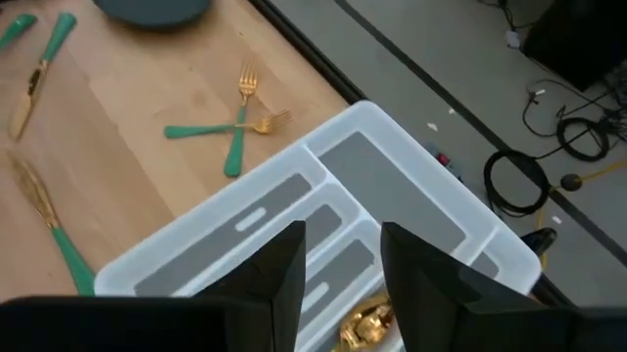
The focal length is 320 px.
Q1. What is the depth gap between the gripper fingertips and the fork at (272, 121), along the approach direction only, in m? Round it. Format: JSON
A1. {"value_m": 0.37}

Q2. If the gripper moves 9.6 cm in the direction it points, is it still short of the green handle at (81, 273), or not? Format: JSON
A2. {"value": true}

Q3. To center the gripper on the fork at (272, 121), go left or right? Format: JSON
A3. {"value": "left"}

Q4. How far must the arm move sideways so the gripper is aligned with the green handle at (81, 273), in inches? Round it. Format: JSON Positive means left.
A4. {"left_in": 10}

